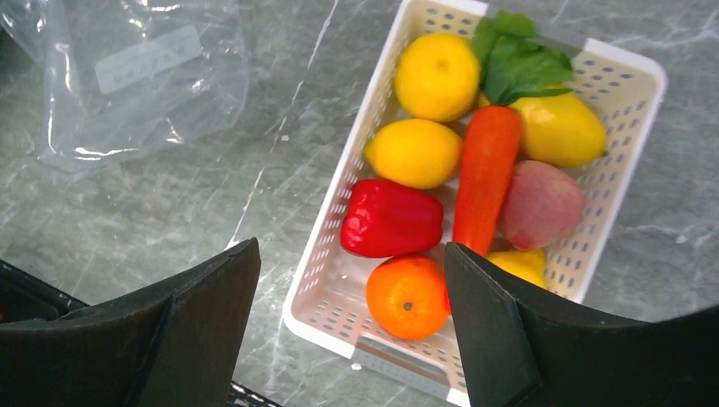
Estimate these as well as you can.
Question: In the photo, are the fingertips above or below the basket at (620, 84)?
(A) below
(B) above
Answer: (A)

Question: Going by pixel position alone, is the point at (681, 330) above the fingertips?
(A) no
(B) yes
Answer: (A)

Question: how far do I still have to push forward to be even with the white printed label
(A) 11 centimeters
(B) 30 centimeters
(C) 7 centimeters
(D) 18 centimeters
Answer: (B)

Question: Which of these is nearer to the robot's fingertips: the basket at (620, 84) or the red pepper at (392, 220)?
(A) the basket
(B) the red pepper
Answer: (B)

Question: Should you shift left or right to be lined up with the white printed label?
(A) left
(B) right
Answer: (A)

